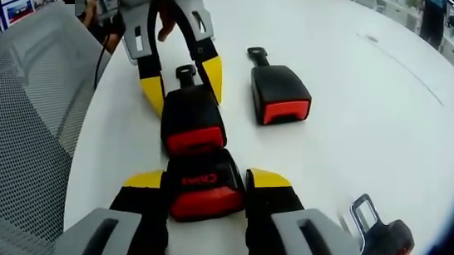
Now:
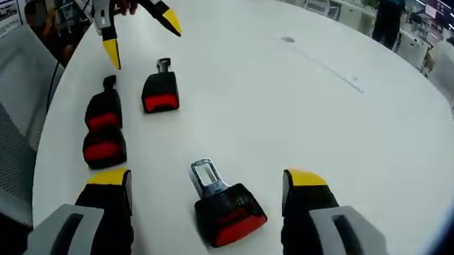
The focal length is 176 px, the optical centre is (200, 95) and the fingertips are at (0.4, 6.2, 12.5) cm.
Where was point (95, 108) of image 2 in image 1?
[177, 118]
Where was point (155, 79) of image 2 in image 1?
[267, 75]
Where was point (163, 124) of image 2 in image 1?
[286, 141]
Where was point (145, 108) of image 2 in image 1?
[260, 118]
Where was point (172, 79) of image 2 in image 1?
[292, 76]
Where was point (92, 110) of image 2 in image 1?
[174, 123]
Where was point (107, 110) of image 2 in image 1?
[203, 121]
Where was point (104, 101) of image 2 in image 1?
[192, 106]
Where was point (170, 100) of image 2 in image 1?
[300, 109]
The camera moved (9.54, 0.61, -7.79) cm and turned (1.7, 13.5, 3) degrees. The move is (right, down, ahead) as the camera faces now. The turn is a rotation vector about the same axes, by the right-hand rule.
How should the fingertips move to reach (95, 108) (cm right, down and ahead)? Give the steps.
Match in image 1: (177, 118)
Lens distortion: too large to triangulate
Depth by eye ~ 21.2 cm
Right of the camera ~ -14.6 cm
Down from the camera ~ 1.7 cm
Offset = (right, down, depth) - fingertips = (-14.6, 1.7, 21.2) - (0.4, 6.2, 12.5) = (-15.0, -4.5, 8.7) cm
Would the fingertips close on that exact spot? no
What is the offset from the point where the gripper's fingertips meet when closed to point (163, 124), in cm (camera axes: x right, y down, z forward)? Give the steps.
Match in image 1: (286, 141)
Lens distortion: too large to triangulate
Depth by eye ~ 22.7 cm
Right of the camera = (x - centre x) * depth / focal length = (163 - 200) * 22.7 / 176 = -4.8 cm
Down from the camera = (y - centre y) * depth / focal length = (124 - 95) * 22.7 / 176 = 3.7 cm
Offset = (right, down, depth) - fingertips = (-4.8, 3.7, 22.7) - (0.4, 6.2, 12.5) = (-5.2, -2.5, 10.2) cm
Would the fingertips close on that exact spot? no
